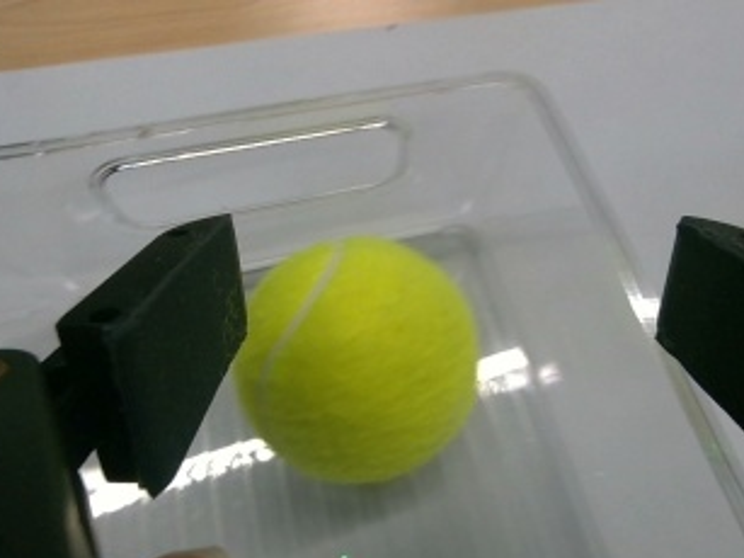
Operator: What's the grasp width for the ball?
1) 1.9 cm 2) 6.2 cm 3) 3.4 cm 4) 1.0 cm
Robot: 2
